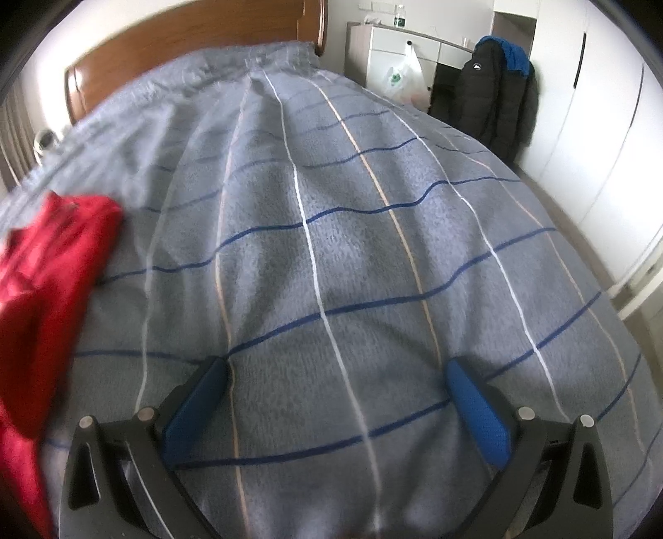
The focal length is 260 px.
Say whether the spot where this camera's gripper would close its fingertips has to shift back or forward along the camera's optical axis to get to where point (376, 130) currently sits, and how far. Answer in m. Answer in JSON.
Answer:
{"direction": "forward", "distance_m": 0.039}

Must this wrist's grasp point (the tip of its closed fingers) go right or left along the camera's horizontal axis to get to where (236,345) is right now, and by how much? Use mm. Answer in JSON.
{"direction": "left", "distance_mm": 38}

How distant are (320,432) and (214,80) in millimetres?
928

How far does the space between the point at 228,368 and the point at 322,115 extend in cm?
20.9

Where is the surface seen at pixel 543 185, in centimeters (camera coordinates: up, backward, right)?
(67.0, -118.8, 140.2)

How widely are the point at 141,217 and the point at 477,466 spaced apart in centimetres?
22.3

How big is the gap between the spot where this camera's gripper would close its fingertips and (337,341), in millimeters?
42

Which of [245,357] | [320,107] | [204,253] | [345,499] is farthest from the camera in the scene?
[320,107]

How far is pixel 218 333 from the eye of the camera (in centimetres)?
9.3

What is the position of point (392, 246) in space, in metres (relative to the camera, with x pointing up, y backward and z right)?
(0.017, -0.113, 0.026)

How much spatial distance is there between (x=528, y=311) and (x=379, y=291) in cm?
7.0

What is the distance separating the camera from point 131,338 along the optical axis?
87mm

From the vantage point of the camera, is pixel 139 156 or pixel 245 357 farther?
pixel 139 156

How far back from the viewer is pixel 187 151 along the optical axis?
174 millimetres

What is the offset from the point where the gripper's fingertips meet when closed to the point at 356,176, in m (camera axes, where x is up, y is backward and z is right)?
(0.101, -0.012, 0.012)

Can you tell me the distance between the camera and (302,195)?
13.0cm

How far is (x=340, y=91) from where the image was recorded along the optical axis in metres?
0.218

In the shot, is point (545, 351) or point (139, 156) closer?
point (545, 351)

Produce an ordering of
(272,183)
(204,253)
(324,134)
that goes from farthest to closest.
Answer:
(324,134) → (272,183) → (204,253)

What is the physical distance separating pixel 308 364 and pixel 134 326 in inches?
3.30

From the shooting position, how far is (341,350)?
0.292 ft

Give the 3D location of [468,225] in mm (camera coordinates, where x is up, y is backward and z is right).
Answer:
(31, -118, 70)

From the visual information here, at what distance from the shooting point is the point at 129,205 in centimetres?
13.6

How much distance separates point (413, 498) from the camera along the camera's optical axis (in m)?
0.060

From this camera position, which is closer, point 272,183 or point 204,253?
point 204,253

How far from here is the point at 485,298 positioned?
0.315ft

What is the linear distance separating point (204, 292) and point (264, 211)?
51 millimetres
